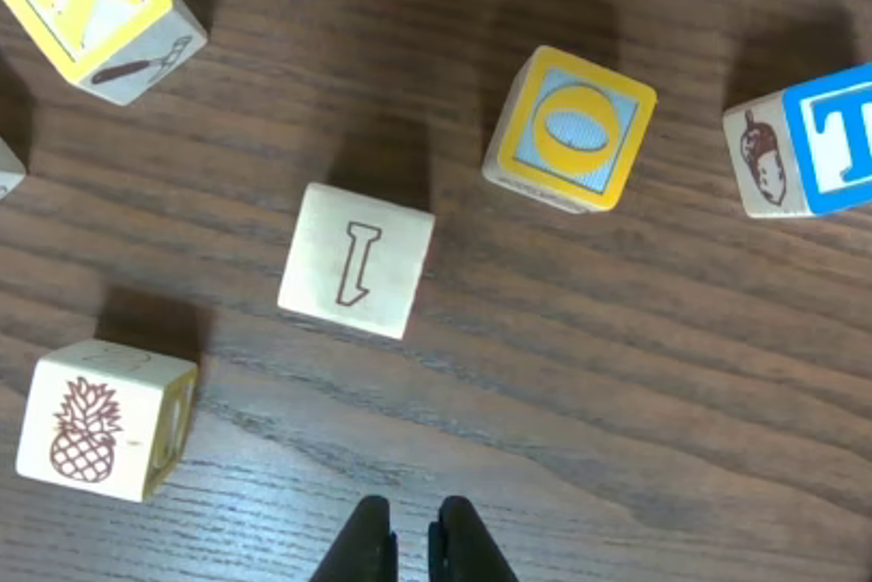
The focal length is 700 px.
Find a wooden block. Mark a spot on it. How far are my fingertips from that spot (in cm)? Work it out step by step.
Where the fingertips would meet: pixel (401, 537), depth ≈ 9.5 cm
Wooden block: pixel (825, 139), depth ≈ 15.9 cm
Forward = object depth - fingertip depth = 15.9 - 9.5 = 6.4 cm
Right of the fingertips ≈ 9.6 cm
Down from the fingertips ≈ -6.8 cm
Total distance = √(forward² + right² + down²) = √(6.4² + 9.6² + (-6.8)²) = 13.4 cm
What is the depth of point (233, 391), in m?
0.192
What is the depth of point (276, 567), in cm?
19.7
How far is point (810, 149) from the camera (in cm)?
15.9
